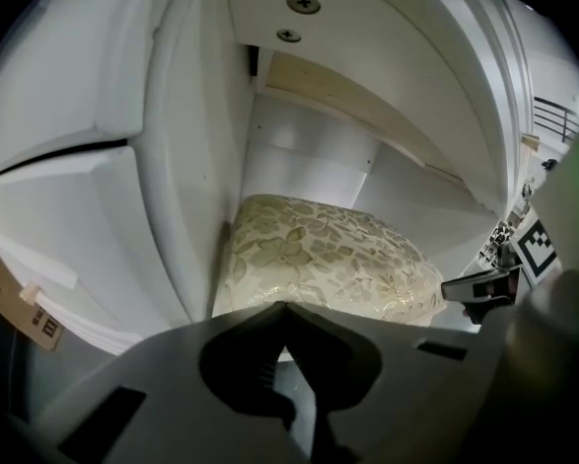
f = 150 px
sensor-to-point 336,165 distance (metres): 0.63
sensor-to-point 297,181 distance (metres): 0.65
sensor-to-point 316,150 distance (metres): 0.58
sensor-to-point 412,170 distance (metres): 0.45
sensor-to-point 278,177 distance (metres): 0.62
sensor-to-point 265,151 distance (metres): 0.55
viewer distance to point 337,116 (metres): 0.29
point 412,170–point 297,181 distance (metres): 0.48
